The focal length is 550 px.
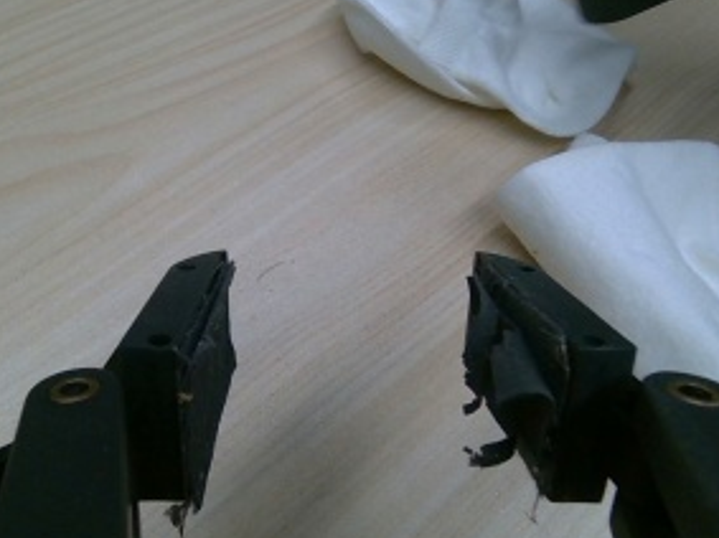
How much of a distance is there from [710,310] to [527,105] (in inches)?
3.55

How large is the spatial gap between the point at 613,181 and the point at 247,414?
11.7 centimetres

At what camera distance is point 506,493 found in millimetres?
131

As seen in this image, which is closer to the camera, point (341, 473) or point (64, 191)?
point (341, 473)

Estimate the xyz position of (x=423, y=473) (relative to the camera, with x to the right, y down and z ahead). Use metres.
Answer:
(0.014, 0.048, 0.130)

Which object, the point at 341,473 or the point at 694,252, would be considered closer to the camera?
the point at 341,473

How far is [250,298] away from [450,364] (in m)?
0.056

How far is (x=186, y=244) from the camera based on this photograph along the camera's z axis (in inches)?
5.97

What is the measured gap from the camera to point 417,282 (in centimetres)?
15.9

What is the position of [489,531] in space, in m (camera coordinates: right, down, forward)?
(0.029, 0.059, 0.126)

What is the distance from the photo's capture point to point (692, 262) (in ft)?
0.553

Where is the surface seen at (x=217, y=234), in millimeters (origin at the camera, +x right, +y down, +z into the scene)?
(-41, -10, 155)

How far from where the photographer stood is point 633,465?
7.3cm

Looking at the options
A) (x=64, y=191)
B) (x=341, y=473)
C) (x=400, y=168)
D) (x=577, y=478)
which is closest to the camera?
(x=577, y=478)

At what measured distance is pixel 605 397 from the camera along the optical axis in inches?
2.95

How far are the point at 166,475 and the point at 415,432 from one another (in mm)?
75

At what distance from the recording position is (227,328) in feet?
0.304

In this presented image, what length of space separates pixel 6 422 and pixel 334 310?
3.28 inches

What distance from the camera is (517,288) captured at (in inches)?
3.51

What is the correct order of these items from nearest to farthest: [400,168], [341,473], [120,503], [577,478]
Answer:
[120,503] → [577,478] → [341,473] → [400,168]

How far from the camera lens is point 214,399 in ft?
0.282

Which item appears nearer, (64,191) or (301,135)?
(64,191)
